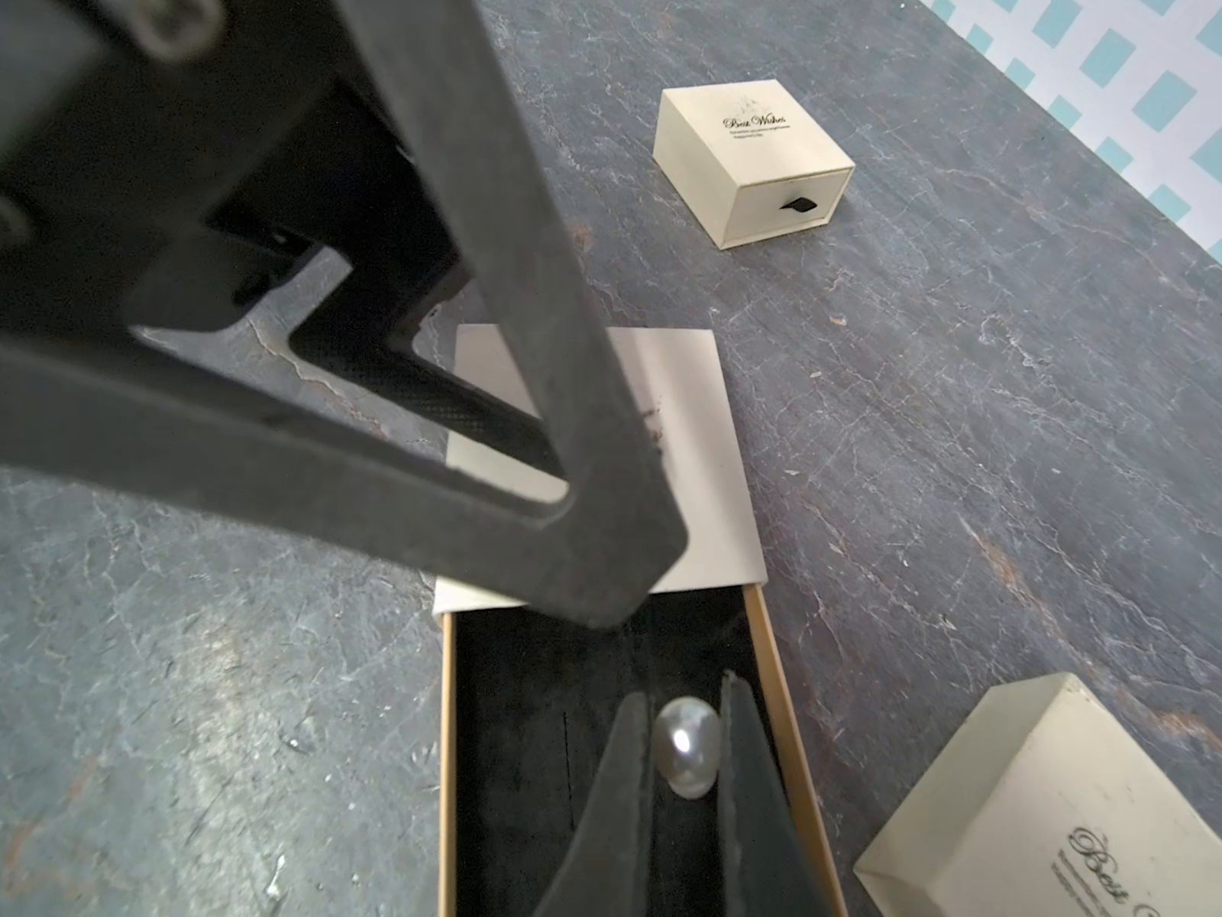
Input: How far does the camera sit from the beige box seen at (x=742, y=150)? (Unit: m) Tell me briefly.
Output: The beige box seen at (x=742, y=150) has a depth from the camera of 0.259 m.
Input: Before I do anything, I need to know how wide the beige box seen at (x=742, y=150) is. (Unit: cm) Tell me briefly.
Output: The physical width of the beige box seen at (x=742, y=150) comes out to 8.3 cm.
